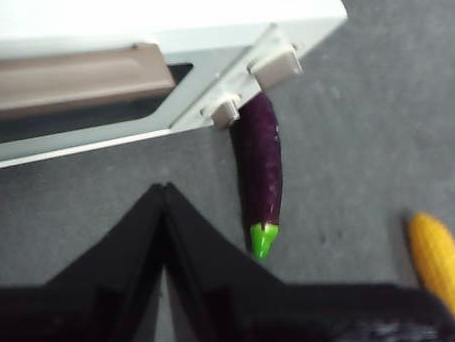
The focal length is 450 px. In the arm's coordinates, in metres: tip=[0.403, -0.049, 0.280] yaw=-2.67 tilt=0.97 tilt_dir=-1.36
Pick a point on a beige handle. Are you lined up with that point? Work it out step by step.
Beige handle: pixel (16, 87)
Going straight down, the gripper lands at: (35, 329)
Gap right in the picture ≈ -0.045 m
Gap up in the picture ≈ 0.076 m
Picture right, in the arm's axes = (cos(yaw), sin(yaw)) = (cos(-2.67), sin(-2.67)) = (-0.891, -0.454)
Picture up, in the arm's axes = (-sin(yaw), cos(yaw)) = (0.454, -0.891)
Move = gap right · picture right + gap up · picture up = -0.045 · (-0.891, -0.454) + 0.076 · (0.454, -0.891) = (0.075, -0.047) m
New position = tip + move = (0.403, -0.049) + (0.075, -0.047) = (0.478, -0.096) m
Length of the move = √(0.075² + (-0.047)²) = 0.089 m
Lined up (within 0.02 m)? 0.089 ≥ 0.02, so no
